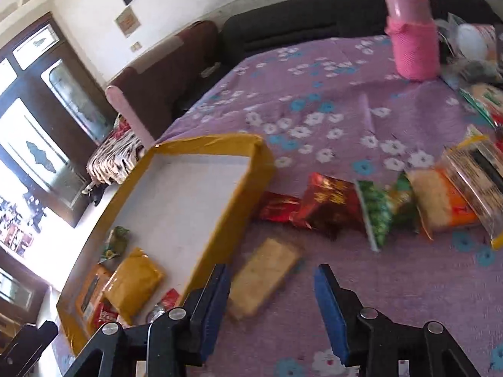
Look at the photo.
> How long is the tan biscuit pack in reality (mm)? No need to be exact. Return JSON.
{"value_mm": 77}
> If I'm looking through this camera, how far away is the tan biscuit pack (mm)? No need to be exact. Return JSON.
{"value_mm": 186}
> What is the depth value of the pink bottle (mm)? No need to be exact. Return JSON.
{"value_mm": 228}
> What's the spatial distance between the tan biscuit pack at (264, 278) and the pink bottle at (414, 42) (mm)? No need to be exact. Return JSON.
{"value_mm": 370}
